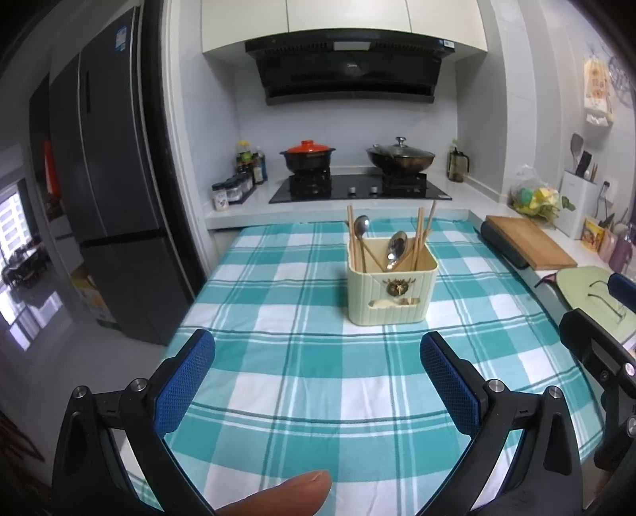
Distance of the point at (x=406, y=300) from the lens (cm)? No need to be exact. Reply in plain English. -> Along the camera's viewing axis, the point at (x=406, y=300) is 42 cm out.
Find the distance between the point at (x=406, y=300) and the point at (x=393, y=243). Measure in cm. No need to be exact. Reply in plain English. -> The point at (x=393, y=243) lies at a distance from the point at (x=406, y=300) of about 12 cm.
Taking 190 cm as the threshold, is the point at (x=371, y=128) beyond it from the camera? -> No.
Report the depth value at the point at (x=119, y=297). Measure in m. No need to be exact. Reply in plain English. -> Seen from the camera, the point at (x=119, y=297) lies at a depth of 1.12 m.
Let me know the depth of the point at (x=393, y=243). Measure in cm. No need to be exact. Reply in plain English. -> From the lens, the point at (x=393, y=243) is about 48 cm away.
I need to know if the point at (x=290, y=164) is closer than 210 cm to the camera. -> Yes.
